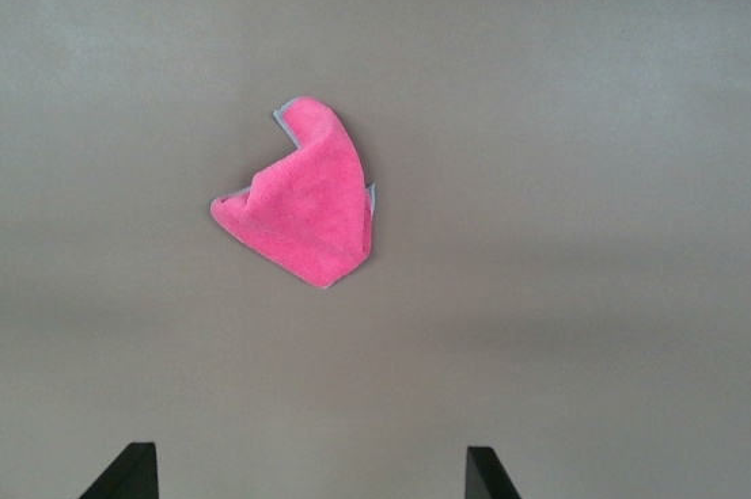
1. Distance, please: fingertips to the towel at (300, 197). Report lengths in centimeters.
39
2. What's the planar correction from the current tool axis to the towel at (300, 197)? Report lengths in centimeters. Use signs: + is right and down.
(-4, -9)
